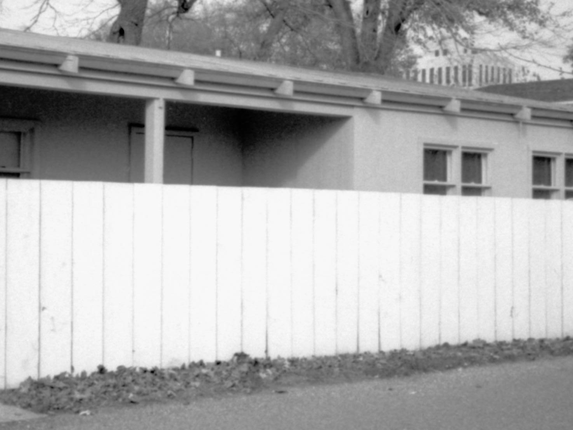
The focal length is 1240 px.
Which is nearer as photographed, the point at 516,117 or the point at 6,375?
the point at 6,375

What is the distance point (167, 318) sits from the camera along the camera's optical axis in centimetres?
1120

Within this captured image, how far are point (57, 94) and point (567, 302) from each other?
22.4 feet

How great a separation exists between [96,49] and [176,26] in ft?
68.9

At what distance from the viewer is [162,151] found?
1455 centimetres

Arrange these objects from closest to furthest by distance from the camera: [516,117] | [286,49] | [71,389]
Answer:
[71,389], [516,117], [286,49]

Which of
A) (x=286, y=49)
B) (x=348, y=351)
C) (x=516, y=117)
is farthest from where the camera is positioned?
(x=286, y=49)

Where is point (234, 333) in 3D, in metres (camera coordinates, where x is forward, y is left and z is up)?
(11.75, 0.49, -1.12)

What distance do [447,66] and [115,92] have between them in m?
19.9

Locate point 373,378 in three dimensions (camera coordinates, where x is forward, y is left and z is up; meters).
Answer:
(11.65, -0.80, -1.51)

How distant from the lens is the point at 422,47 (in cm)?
3316

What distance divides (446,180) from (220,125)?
138 inches

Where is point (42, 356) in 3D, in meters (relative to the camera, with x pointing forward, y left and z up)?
(10.26, 2.04, -1.18)

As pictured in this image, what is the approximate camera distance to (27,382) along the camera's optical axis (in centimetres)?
1009

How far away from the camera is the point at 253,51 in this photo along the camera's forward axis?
36067mm

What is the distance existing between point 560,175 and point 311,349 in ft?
31.4

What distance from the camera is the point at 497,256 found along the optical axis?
14485 mm

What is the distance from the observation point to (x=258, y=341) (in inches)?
471

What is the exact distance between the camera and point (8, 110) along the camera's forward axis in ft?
49.3

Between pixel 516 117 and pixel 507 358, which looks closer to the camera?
pixel 507 358

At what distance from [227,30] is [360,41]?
9.60m

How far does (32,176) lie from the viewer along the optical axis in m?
15.2
